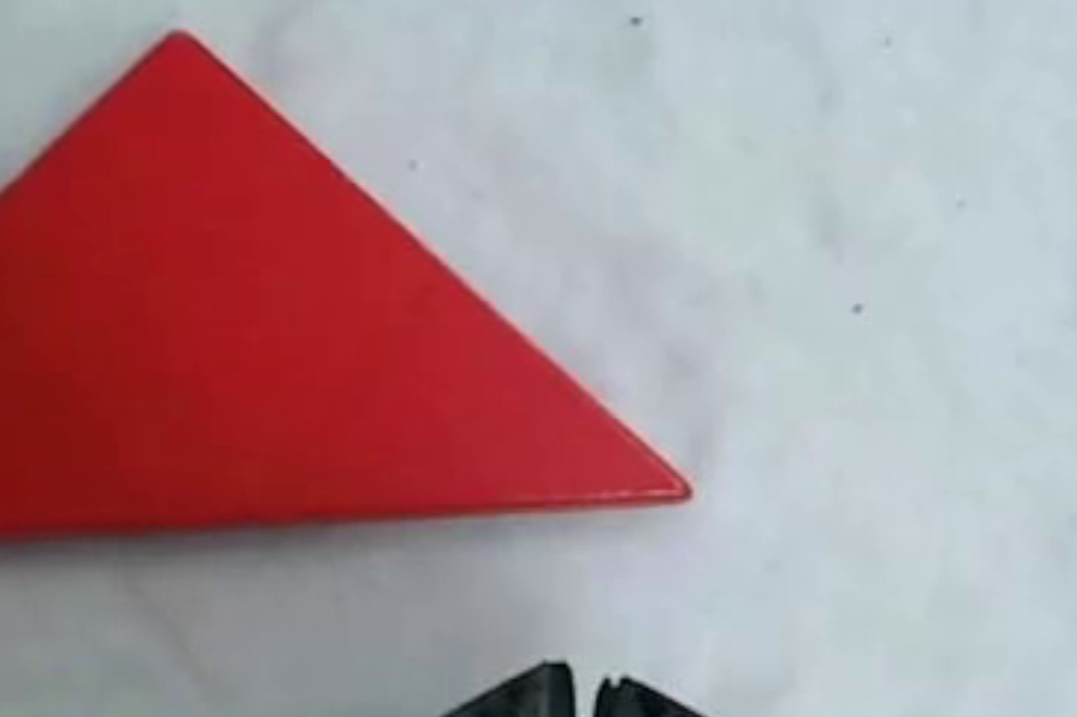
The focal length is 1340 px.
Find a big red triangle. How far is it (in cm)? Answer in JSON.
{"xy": [169, 337], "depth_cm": 12.9}
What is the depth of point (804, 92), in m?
0.148
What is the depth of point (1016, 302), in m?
0.150
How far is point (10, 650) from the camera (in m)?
0.130
